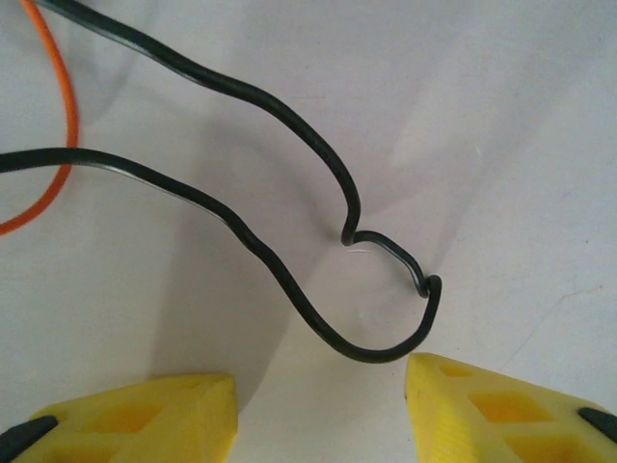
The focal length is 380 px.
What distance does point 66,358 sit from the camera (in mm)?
72

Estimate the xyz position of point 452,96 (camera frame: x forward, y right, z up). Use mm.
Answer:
(94, 36, 33)

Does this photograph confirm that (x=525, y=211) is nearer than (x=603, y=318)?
Yes

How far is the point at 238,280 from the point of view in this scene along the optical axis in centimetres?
8.2

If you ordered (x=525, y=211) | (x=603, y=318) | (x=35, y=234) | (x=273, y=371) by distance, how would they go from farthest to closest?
(x=603, y=318) → (x=525, y=211) → (x=273, y=371) → (x=35, y=234)

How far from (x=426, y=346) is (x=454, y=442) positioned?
40 mm

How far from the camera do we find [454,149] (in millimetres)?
97

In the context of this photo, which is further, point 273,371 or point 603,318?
point 603,318

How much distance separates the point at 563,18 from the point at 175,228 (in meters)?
0.115

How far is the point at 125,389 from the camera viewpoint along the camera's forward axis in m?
0.073

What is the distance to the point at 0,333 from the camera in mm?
68

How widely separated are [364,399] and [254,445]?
0.030m

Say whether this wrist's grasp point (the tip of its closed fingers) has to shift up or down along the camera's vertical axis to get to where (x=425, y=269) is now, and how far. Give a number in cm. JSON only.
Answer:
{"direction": "up", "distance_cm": 2.5}

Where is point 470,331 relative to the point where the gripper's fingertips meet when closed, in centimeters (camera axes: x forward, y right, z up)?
(1.5, 4.5, 0.6)

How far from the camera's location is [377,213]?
9.1cm

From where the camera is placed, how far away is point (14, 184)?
6.6cm

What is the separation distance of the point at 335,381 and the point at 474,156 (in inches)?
2.68

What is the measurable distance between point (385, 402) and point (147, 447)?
0.065 meters

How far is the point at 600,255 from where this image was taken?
0.123 metres

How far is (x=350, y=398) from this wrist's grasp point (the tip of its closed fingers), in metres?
0.013

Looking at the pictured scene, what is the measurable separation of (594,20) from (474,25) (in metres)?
0.043

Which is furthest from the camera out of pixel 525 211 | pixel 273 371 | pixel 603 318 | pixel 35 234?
pixel 603 318

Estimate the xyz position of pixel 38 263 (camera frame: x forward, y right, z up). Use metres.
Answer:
(0.068, -0.049, -0.006)

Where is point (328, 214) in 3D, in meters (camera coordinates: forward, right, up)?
(0.087, 0.004, 0.004)

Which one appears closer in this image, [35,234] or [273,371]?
[35,234]

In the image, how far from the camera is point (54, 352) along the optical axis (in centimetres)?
7.1

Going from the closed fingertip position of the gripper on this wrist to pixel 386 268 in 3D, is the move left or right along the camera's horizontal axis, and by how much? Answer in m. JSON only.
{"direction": "right", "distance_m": 0.018}
